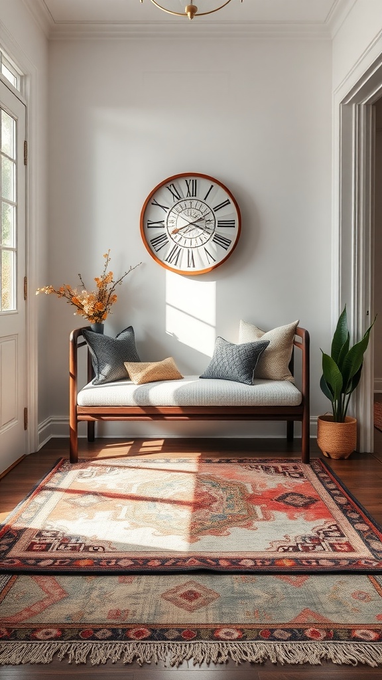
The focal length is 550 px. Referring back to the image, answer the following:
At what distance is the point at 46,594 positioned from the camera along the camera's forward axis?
6.55 ft

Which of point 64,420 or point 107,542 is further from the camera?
point 64,420

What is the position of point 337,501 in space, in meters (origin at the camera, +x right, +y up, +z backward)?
(0.78, -0.86, -2.91)

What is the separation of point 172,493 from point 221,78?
10.1ft

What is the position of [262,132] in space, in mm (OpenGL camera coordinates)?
(548, 1579, -4160)

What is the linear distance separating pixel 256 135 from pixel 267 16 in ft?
2.66

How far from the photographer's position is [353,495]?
3000mm

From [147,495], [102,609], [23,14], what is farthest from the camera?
[23,14]

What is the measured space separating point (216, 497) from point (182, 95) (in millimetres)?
2966

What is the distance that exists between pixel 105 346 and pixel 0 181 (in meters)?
1.26

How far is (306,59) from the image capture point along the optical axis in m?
4.14

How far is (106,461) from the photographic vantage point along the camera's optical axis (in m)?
3.64

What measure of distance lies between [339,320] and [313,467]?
1045mm

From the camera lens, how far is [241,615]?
1.86 m

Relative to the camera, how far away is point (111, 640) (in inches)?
68.0

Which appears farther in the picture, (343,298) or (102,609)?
(343,298)

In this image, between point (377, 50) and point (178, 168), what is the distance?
1.63 metres

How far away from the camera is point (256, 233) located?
421 centimetres

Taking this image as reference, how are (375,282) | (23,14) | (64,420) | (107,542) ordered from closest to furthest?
(107,542) → (23,14) → (64,420) → (375,282)

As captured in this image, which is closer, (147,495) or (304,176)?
(147,495)

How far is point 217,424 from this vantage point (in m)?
4.26

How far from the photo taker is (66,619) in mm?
1833

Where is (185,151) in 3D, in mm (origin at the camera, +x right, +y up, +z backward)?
(-43, 1444, -4180)
